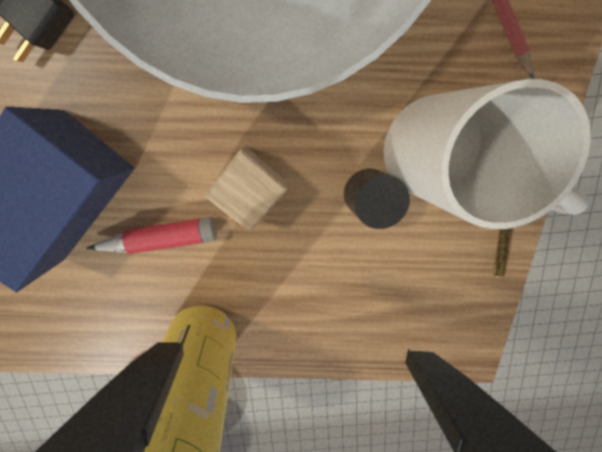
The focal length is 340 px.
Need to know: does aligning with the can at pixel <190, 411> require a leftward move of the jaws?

yes

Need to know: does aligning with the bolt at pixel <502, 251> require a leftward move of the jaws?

no

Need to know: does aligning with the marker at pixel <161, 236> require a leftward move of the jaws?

yes

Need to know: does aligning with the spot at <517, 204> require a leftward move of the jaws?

no

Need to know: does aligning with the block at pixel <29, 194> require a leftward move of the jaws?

yes

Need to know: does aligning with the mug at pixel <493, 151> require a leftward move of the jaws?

no

